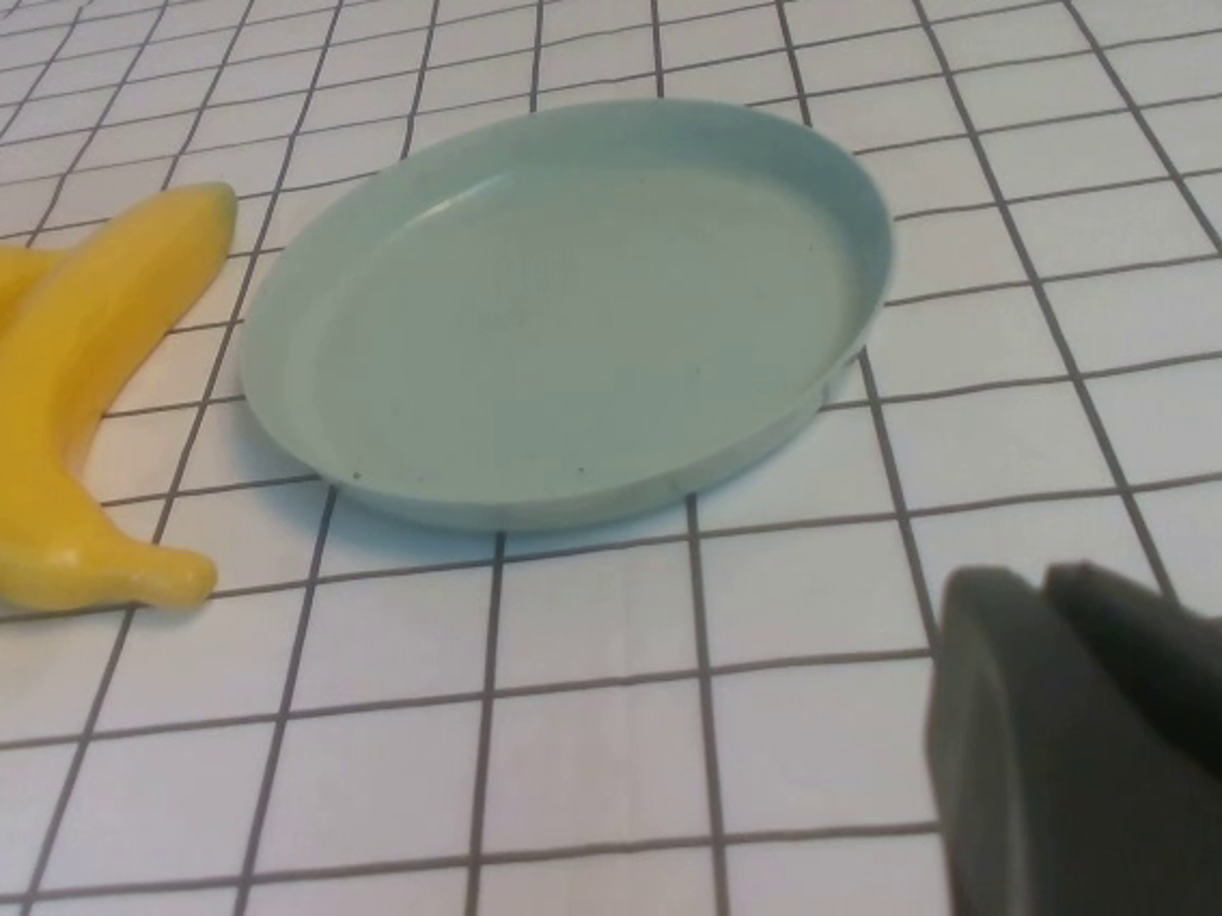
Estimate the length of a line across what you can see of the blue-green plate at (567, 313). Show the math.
Real size ≈ 19.4 cm
Edge pixels: (248, 398), (892, 237)
Size in the image = √((892 − 248)² + (398 − 237)²) = 664 px
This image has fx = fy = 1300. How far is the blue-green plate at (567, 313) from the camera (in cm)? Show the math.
Distance from the camera = focal length × real size ÷ size in the image = 1300 × 19.4 ÷ 664 = 38.0 cm
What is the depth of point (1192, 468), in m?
0.31
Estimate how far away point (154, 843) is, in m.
0.30
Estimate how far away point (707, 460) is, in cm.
32.8
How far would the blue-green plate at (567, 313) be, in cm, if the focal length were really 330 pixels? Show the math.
Distance from the camera = focal length × real size ÷ size in the image = 330 × 19.4 ÷ 664 = 9.6 cm
